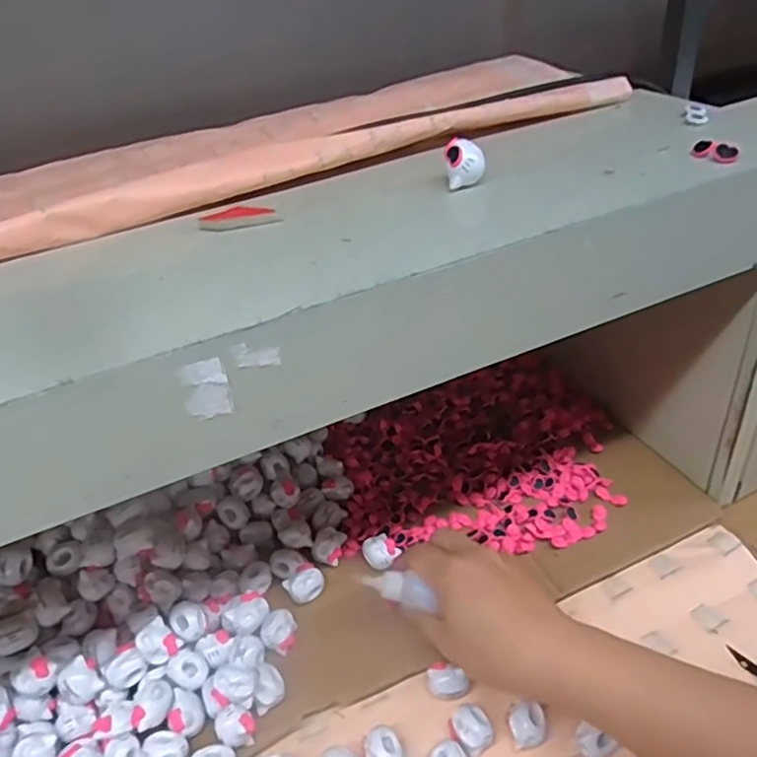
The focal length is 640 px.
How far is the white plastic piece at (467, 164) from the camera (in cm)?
32.8
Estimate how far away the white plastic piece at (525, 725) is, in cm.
37.4
